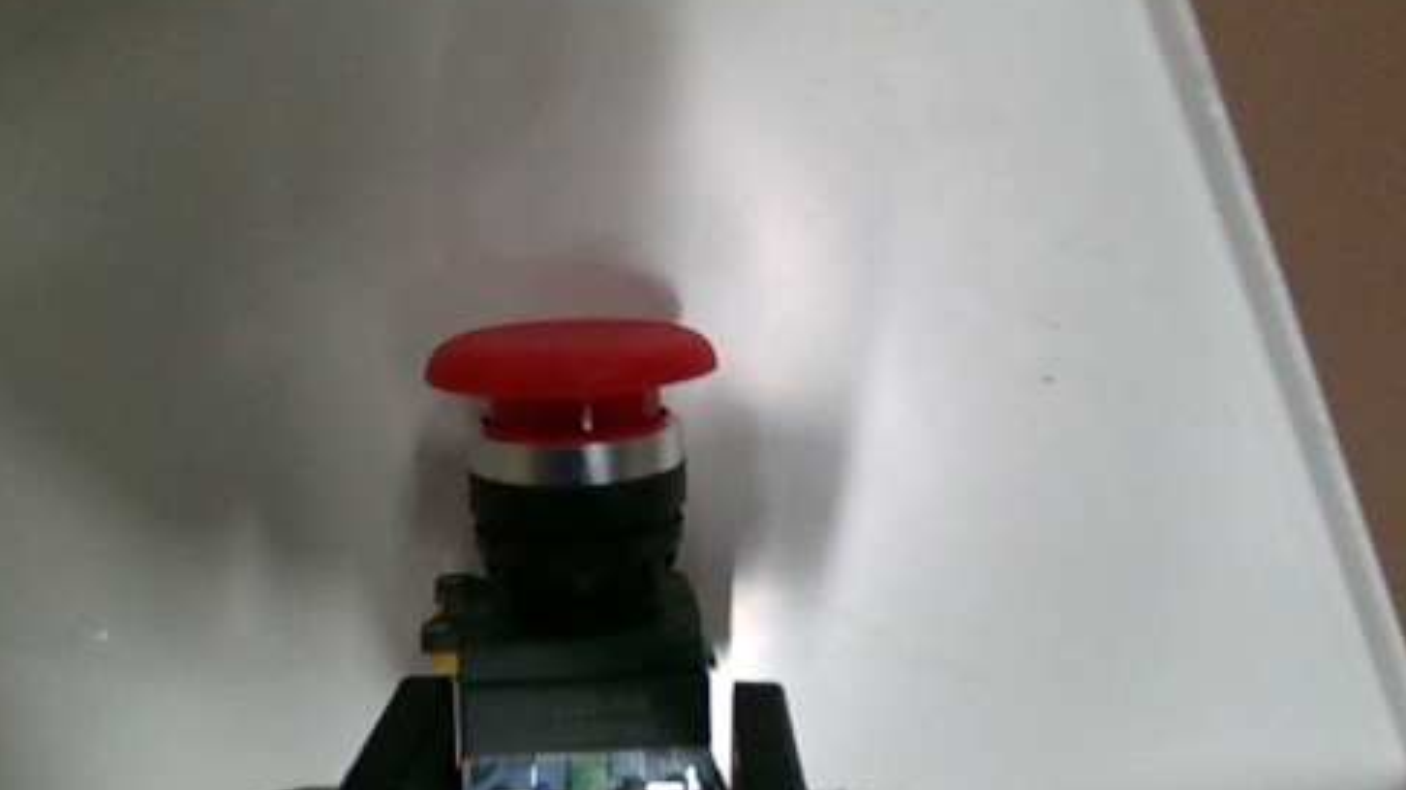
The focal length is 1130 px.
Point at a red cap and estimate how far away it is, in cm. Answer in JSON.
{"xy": [559, 379], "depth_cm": 14.5}
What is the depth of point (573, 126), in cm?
16.6
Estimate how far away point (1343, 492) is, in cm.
19.0
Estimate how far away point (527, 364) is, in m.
0.146
